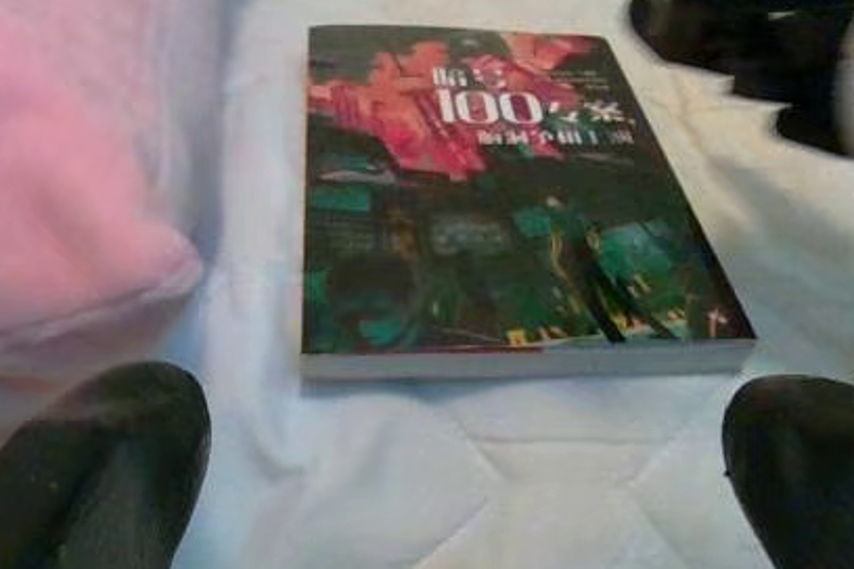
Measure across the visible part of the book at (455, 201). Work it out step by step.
Actual span ≈ 13.9 cm
Edge pixels: (306, 201), (687, 201)
Span in pixels = 687 − 306 = 381 px
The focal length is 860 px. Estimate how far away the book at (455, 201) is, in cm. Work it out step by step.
Distance from the camera = focal length × actual span ÷ span in pixels = 860 × 13.9 ÷ 381 = 31.4 cm
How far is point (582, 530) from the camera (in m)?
0.252
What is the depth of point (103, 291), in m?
0.151
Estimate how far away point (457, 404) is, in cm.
26.5
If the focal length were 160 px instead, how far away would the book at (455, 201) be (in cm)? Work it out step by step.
Distance from the camera = focal length × actual span ÷ span in pixels = 160 × 13.9 ÷ 381 = 5.8 cm
